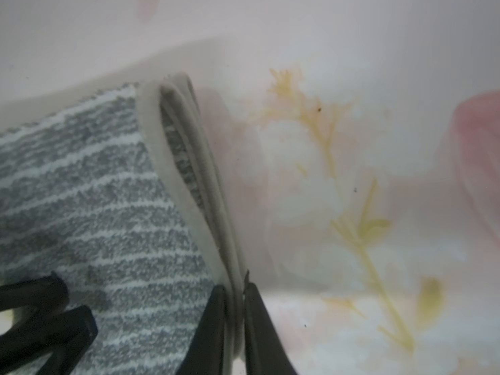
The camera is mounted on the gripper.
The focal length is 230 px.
> How big a vertical shift, in the gripper's frame, aims the gripper at the cloth at column 81, row 195 (millimeters)?
Up by 35 mm.
> Figure out whether the cloth at column 81, row 195 lies left or right of the hand.
Left.
> Tell me whether the jaws would still fall short of the cloth at column 81, row 195 once pushed 8.6 mm along their axis.
Yes.
